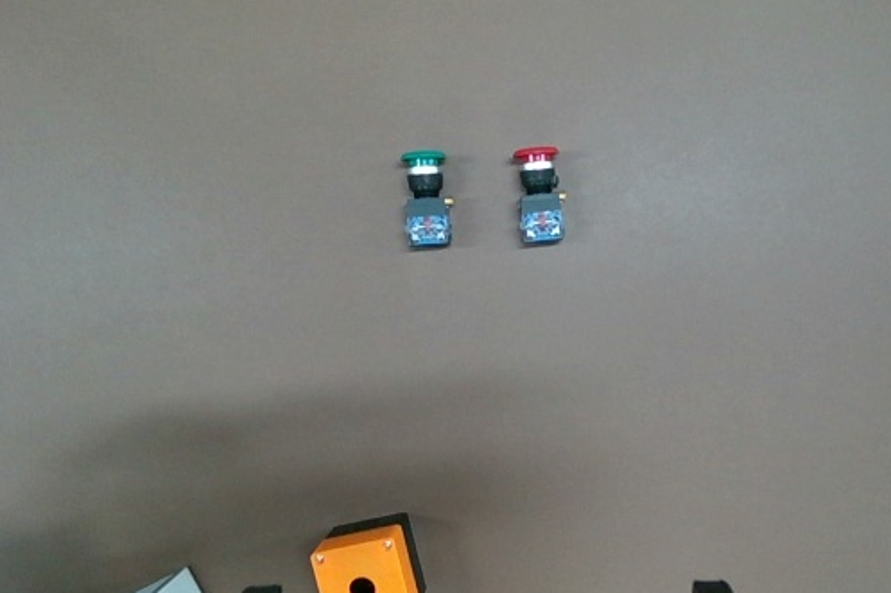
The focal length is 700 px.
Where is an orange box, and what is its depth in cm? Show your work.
Pixel: (370, 574)
Edge pixels: (319, 589), (419, 564)
Span in pixels = √((419 - 319)² + (589 - 564)²) = 103 px
Real span ≈ 8.4 cm
Distance from the camera = focal length × real span / span in pixels = 700 × 8.4 / 103 = 57.1 cm
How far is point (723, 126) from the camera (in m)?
0.592
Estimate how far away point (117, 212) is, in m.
0.608
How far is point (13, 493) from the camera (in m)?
0.639
